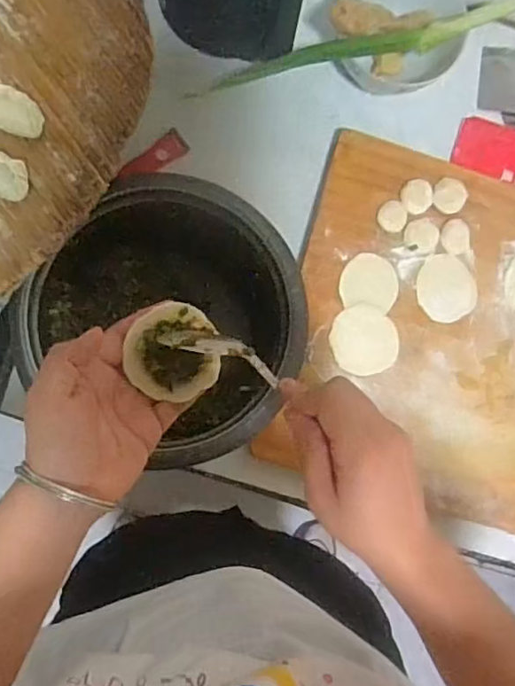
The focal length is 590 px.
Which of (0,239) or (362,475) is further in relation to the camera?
(0,239)

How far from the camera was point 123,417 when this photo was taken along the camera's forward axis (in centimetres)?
37.2

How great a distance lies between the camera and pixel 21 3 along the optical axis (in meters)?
0.492

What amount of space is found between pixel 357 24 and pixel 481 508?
20.02 inches

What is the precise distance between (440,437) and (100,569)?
0.417 metres

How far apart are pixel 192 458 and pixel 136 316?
0.631 ft

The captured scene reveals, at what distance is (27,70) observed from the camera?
0.479 m

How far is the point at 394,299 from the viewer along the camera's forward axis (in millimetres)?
653

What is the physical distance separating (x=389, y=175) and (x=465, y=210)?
0.092 metres

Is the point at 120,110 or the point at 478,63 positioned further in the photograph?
the point at 478,63

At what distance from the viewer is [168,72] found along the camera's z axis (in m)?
0.749

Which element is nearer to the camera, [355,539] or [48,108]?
[355,539]

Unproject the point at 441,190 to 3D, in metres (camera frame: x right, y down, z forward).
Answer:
(0.199, -0.162, 0.677)

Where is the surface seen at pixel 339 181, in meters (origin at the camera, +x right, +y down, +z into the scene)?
(0.087, -0.170, 0.663)

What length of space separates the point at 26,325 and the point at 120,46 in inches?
9.40

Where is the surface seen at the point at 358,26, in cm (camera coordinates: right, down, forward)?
(9.8, -30.9, 63.1)

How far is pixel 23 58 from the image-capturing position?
48.1 cm

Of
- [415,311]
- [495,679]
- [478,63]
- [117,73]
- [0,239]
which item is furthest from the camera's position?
[478,63]

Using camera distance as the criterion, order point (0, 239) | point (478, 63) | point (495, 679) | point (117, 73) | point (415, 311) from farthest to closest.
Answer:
point (478, 63), point (415, 311), point (117, 73), point (0, 239), point (495, 679)

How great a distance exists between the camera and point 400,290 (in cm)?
65.7

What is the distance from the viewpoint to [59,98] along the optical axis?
0.479m

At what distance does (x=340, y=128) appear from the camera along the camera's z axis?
2.304 feet

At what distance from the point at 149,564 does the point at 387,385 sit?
0.348 m
